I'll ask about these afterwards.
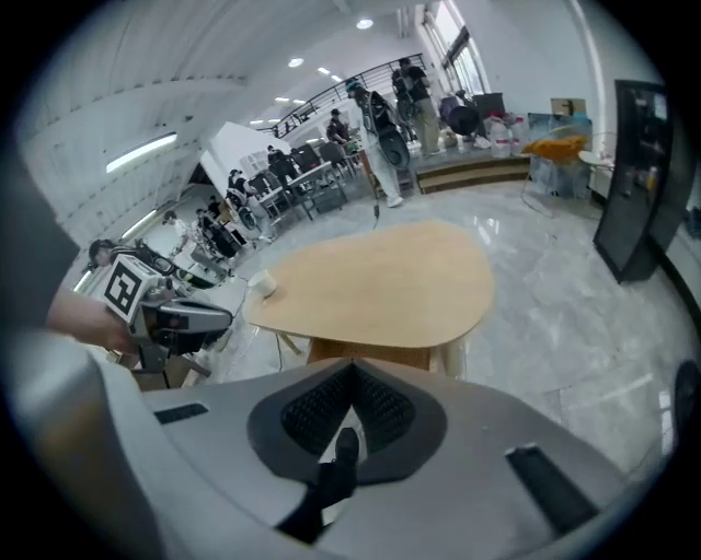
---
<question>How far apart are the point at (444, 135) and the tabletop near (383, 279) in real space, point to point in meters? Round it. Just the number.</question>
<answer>4.1</answer>
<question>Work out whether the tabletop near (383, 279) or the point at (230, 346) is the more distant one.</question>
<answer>point at (230, 346)</answer>
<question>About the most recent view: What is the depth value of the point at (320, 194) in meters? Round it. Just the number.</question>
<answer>3.0</answer>
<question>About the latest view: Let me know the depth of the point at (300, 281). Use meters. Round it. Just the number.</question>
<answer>0.7</answer>
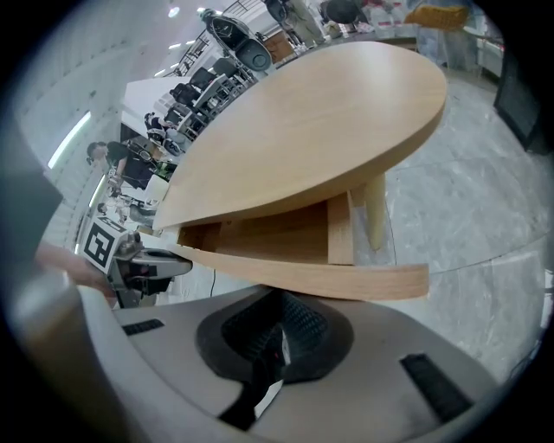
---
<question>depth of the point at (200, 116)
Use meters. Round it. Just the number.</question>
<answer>2.5</answer>
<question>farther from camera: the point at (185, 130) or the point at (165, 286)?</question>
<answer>point at (185, 130)</answer>
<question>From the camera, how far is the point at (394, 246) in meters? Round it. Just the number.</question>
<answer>0.3</answer>
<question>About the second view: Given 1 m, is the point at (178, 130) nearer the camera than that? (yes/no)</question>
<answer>No</answer>
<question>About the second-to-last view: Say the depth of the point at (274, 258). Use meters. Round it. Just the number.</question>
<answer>2.4</answer>
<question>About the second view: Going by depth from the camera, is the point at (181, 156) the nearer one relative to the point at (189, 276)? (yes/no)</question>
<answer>No</answer>
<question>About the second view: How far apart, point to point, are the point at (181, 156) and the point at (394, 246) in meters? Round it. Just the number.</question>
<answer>3.7</answer>
